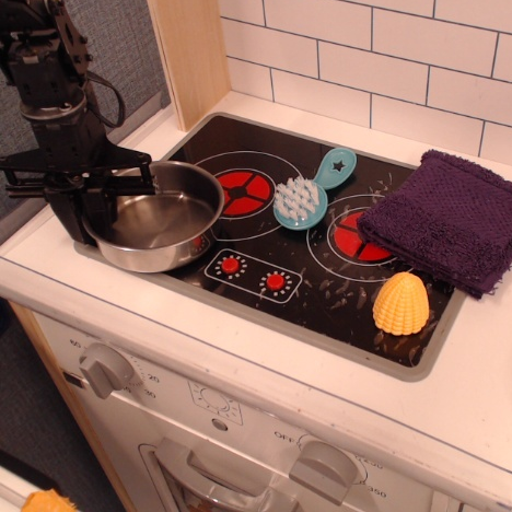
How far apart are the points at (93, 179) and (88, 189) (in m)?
0.008
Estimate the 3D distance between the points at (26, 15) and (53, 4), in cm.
2.2
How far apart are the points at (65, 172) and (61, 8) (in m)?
0.107
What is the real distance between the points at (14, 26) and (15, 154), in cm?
11.1
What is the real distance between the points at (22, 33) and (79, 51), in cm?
3.8
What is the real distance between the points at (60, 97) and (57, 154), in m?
0.043
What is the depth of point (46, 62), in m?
0.389
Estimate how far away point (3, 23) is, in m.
0.361
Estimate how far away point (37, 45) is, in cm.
39.9
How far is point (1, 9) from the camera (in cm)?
33.7
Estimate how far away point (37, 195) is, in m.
0.462
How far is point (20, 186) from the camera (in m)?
0.457
